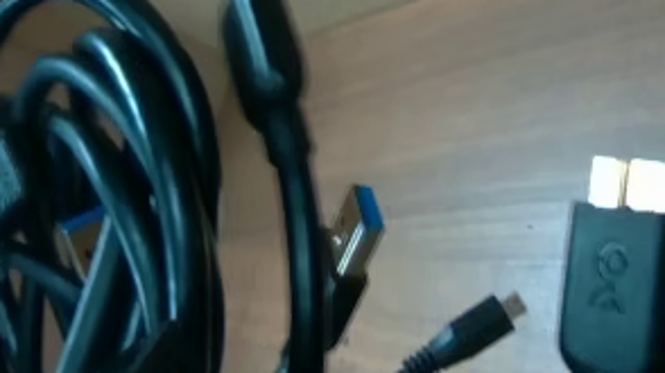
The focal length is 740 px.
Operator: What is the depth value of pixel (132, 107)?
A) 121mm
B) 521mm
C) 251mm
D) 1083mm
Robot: A) 121mm
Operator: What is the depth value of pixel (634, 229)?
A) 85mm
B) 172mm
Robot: A) 85mm
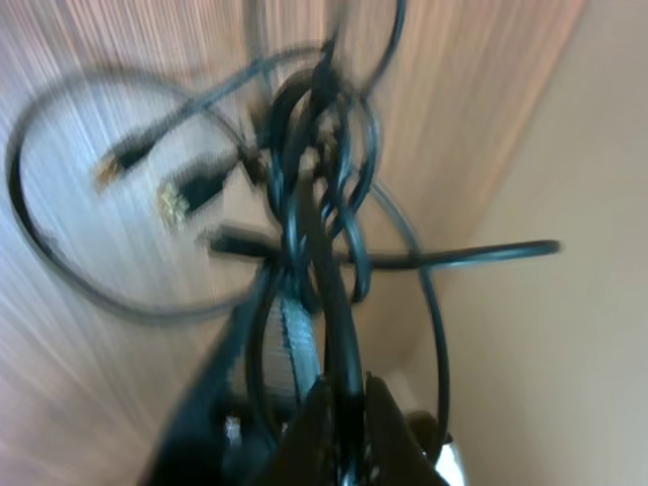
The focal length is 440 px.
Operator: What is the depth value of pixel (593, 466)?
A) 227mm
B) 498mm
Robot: B) 498mm
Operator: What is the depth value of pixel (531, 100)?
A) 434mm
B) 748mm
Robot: A) 434mm
